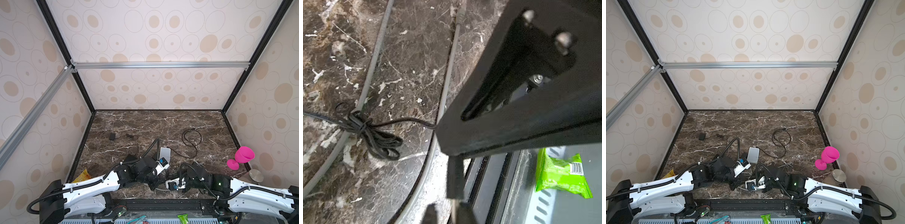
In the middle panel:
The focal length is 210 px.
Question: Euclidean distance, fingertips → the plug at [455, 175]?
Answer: Approximately 2.0cm.

